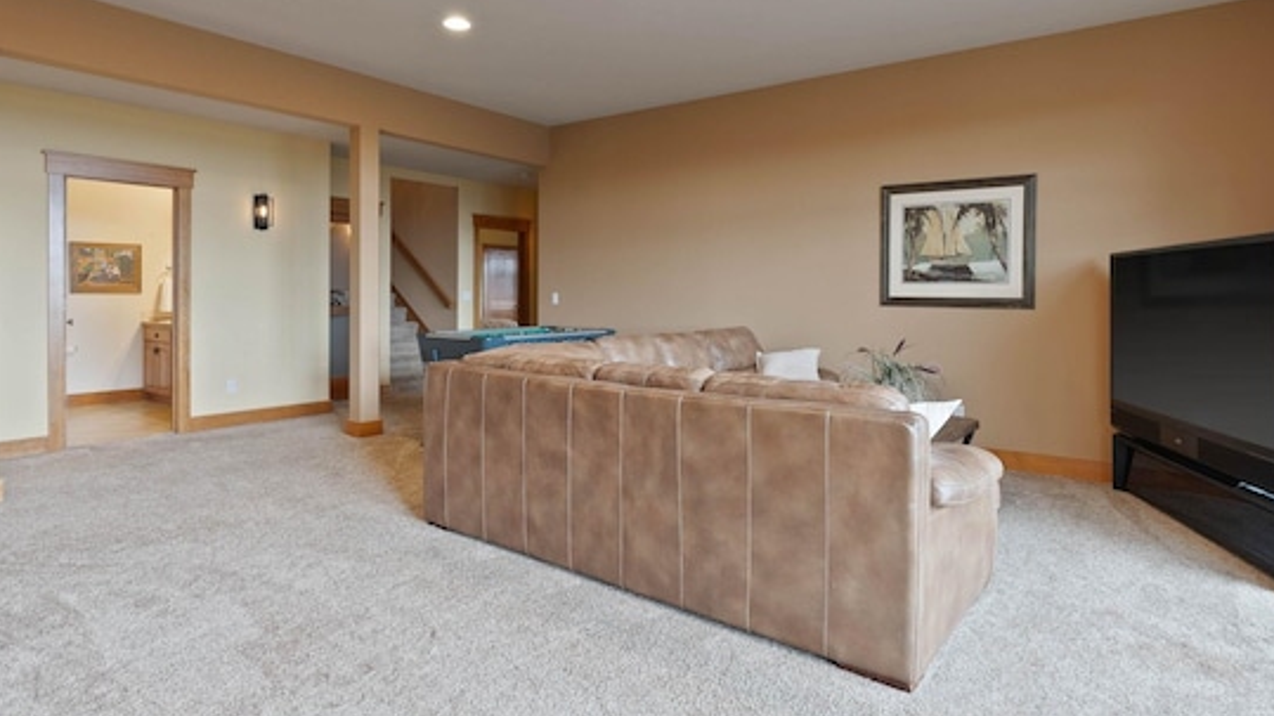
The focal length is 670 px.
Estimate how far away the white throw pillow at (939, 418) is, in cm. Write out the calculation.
Edges: (908, 408), (963, 408)
True size ≈ 20.5 cm
Size in pixels = 963 − 908 = 55 px
Depth = focal length × true size ÷ size in pixels = 670 × 20.5 ÷ 55 = 249.7 cm
